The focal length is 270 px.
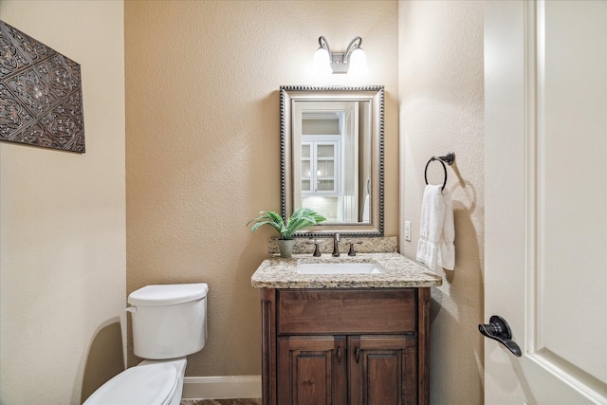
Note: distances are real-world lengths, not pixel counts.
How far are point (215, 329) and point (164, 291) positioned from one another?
0.43m

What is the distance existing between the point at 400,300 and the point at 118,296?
169cm

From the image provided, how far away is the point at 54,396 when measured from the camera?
4.14 ft

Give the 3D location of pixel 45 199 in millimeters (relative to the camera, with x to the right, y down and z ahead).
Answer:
(-1209, -13, 1248)

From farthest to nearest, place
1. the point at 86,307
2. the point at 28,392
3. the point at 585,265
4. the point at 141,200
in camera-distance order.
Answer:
the point at 141,200 > the point at 86,307 > the point at 28,392 > the point at 585,265

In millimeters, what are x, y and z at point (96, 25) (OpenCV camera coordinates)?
(-1202, -1029, 1548)

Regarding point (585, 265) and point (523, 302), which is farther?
point (523, 302)

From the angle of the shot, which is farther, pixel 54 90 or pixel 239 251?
pixel 239 251

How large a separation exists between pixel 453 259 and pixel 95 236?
1858mm

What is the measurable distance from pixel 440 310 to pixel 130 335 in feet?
6.23

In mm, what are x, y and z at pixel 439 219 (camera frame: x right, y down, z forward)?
(557, 70, 1092)

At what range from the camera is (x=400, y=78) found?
1.73 m

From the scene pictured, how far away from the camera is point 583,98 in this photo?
18.4 inches

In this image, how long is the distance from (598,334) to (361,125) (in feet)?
4.97

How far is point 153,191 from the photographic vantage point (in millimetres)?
1746

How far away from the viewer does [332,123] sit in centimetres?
176

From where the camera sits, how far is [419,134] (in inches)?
57.3

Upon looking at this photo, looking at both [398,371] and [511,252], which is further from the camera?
[398,371]

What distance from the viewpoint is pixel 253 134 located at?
5.76 feet

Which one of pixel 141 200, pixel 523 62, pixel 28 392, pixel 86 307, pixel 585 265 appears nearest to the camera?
pixel 585 265

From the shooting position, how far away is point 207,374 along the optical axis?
1742 mm

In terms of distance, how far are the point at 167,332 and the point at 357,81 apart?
190cm

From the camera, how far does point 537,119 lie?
0.55 meters
